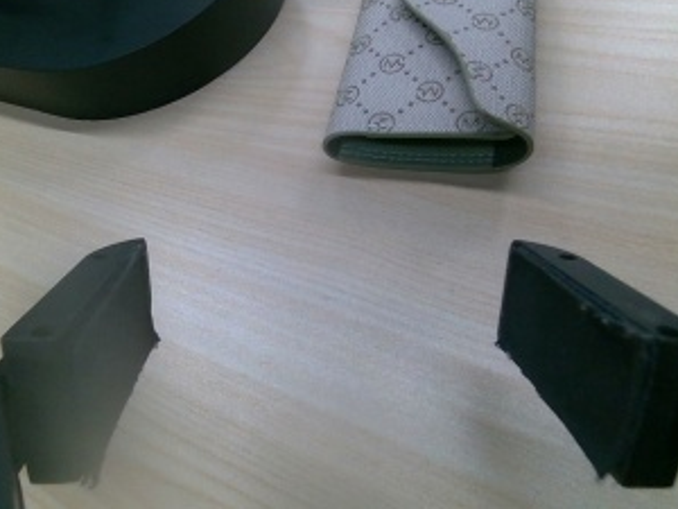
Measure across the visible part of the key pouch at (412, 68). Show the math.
True span: about 6.0 cm
Opposite edges: (344, 68), (534, 68)
Span in pixels = 534 - 344 = 190 px
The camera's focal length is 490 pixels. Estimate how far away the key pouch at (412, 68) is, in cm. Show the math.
Distance = focal length * true span / span in pixels = 490 * 6.0 / 190 = 15.5 cm
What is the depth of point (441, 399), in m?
0.13
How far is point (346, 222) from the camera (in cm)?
16.4
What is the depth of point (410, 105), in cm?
15.6
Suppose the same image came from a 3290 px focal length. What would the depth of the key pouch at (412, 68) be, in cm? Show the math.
Distance = focal length * true span / span in pixels = 3290 * 6.0 / 190 = 103.9 cm
